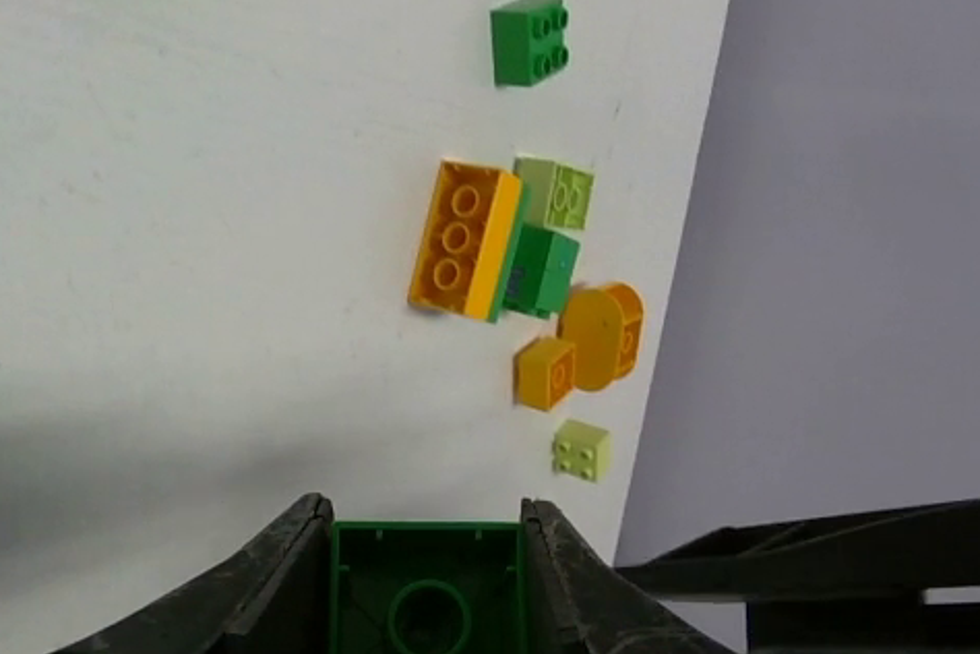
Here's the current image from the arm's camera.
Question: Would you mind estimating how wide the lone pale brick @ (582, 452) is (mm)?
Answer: 38 millimetres

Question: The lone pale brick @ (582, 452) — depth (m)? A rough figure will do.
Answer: 0.54 metres

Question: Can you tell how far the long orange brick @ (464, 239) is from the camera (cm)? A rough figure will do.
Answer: 36 centimetres

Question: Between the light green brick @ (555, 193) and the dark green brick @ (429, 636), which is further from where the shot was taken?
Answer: the light green brick

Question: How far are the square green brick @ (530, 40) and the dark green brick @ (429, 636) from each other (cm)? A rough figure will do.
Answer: 30 centimetres

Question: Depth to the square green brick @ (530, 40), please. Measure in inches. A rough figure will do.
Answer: 14 inches

